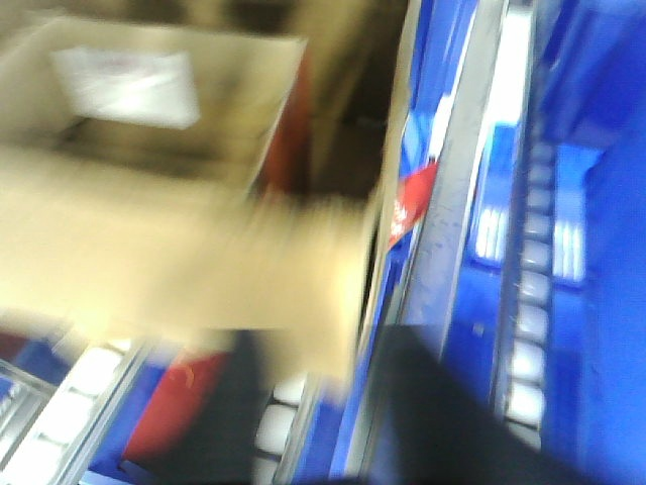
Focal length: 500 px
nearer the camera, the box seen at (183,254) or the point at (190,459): the point at (190,459)
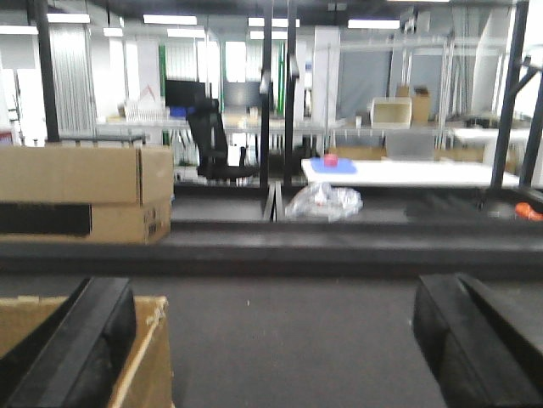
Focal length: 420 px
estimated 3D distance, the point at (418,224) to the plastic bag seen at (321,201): 486 mm
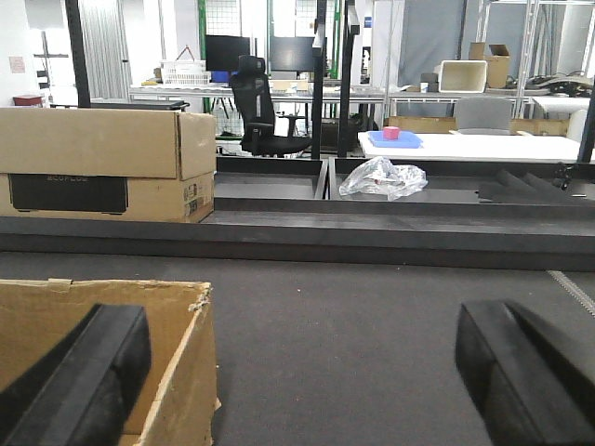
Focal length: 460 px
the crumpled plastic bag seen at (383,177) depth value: 1575 mm
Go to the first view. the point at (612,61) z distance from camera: 499 mm
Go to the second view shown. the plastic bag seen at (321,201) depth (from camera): 1617 mm
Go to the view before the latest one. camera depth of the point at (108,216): 947 mm
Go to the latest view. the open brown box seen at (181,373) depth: 350 mm
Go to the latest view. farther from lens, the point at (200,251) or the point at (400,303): the point at (200,251)
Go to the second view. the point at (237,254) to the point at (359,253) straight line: 269 mm
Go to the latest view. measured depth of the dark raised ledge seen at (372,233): 893 mm
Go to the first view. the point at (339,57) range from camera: 452 mm
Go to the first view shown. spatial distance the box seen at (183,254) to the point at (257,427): 113 mm
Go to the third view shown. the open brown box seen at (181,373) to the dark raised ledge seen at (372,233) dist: 596 mm
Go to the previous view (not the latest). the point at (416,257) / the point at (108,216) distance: 695 mm
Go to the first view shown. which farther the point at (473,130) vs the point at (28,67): the point at (473,130)
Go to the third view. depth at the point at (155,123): 884 mm
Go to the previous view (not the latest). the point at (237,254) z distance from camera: 928 mm
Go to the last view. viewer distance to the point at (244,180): 1667 mm
